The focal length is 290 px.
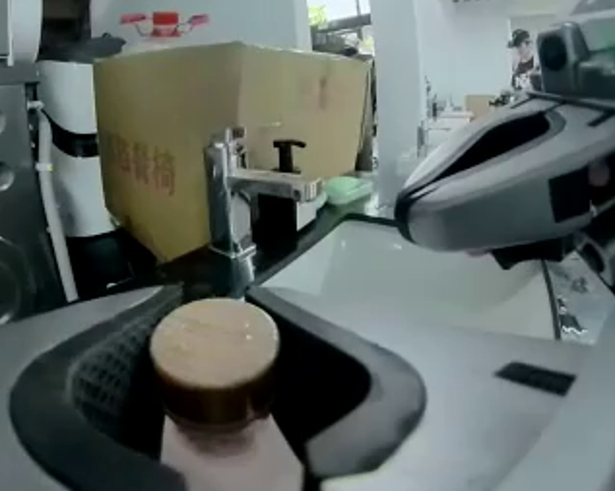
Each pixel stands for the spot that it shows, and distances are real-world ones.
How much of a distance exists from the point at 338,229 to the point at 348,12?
4274mm

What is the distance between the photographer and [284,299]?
0.10 m

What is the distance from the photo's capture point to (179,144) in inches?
17.31

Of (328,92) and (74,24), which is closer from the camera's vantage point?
(328,92)

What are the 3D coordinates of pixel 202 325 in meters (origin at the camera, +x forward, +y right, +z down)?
(0.086, -0.029, 0.025)

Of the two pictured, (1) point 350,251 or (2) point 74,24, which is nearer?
(1) point 350,251

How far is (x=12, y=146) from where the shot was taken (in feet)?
0.96

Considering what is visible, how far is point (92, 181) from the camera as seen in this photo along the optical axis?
0.91 meters

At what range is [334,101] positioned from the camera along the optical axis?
1.944 ft

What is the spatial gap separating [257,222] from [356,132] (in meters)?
0.45

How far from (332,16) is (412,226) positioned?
4.63m

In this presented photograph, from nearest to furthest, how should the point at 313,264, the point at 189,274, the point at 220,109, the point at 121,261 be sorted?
the point at 189,274 < the point at 220,109 < the point at 313,264 < the point at 121,261

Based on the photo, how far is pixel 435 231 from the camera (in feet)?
0.41

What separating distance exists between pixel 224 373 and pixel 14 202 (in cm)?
51.9

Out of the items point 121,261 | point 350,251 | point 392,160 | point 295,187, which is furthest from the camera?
point 392,160

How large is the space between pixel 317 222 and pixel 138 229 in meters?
0.44

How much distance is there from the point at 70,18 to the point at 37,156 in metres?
1.78

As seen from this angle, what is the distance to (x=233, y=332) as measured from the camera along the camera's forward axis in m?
0.09

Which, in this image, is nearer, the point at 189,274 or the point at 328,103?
the point at 189,274

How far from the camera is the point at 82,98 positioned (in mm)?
770

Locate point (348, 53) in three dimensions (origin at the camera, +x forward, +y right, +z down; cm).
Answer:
(125.1, 24.9, -89.8)

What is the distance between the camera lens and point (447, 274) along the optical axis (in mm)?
466

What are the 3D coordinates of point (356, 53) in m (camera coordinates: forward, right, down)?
(1.334, 0.307, -0.954)
